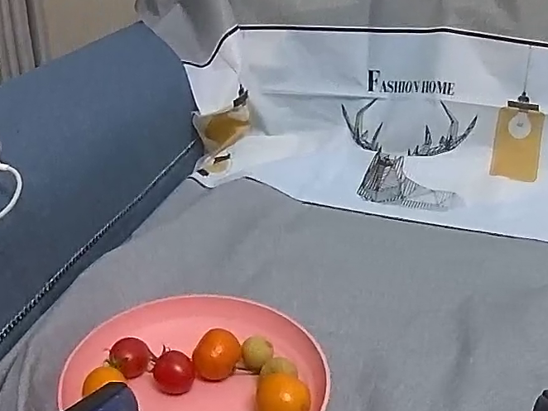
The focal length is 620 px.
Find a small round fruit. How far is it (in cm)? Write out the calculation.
Location: (280, 399)
Endpoints: (256, 401), (310, 401)
Size in the image = 310 - 256 = 54 px
True size ≈ 3.7 cm
Depth = focal length * true size / size in the image = 620 * 3.7 / 54 = 42.5 cm
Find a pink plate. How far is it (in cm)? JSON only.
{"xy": [174, 321], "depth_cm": 50.6}
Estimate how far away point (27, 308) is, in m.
0.47
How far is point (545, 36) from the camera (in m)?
0.73
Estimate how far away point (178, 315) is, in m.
0.51
